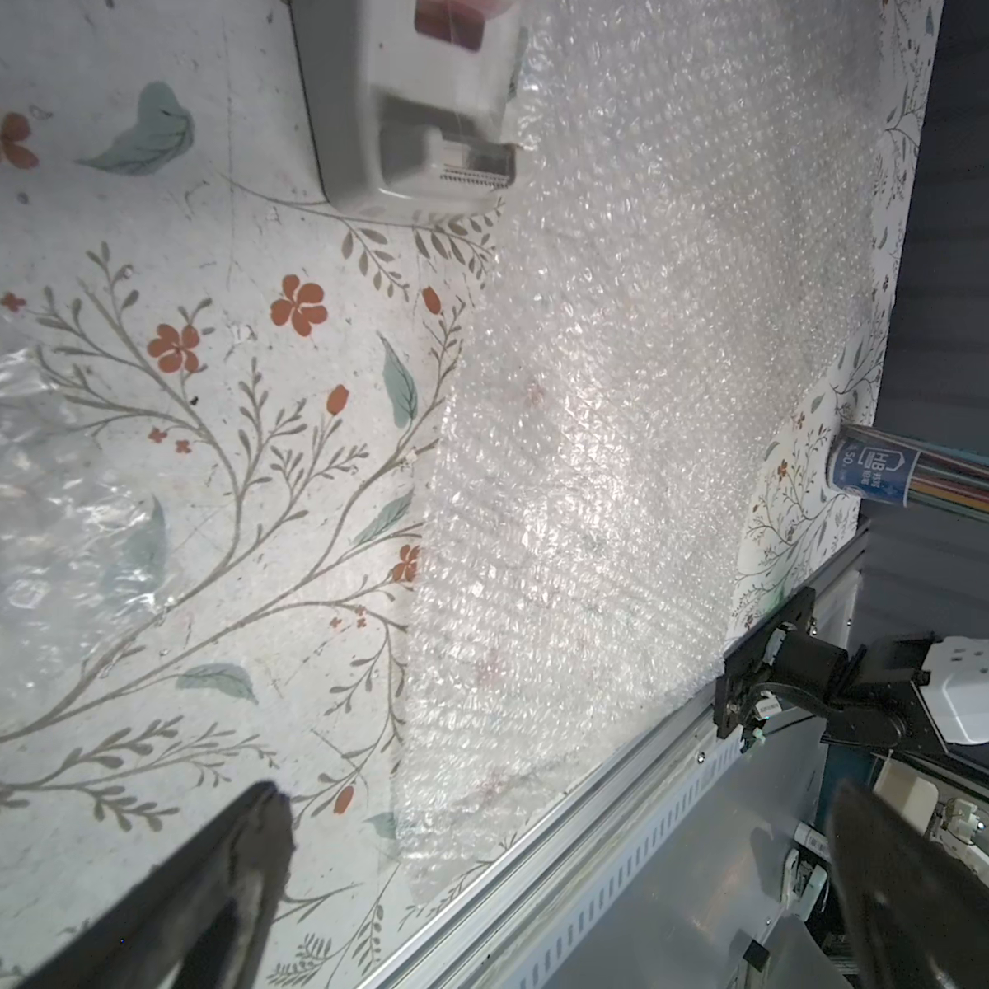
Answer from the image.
In which direction and by how much should the end effector translate sideways to align with the bubble wrap @ <677, 297>? Use cm. Just the number. Use signs: + is left. -> -7.0
How far must you still advance to be level with the bubble wrap @ <677, 297>? Use cm. Just the number. -> 26.3
Self-check: in my camera frame, up or down to aim at the bubble wrap @ <677, 297>? -> up
